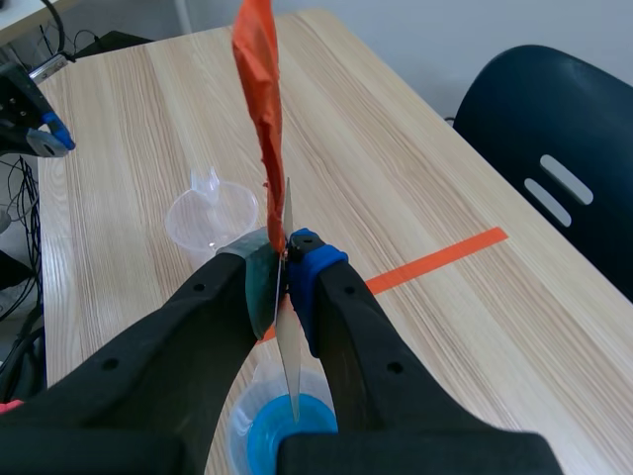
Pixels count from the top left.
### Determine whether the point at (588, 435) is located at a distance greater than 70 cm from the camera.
no

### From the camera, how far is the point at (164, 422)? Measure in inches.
Somewhere near 2.8 in.

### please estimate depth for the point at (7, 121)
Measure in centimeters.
It's 34.1 cm away.

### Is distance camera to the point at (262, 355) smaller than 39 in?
yes

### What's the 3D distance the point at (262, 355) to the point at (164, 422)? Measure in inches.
They're about 13.6 in apart.

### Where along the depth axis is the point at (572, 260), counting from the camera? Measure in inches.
Looks like 18.3 in.

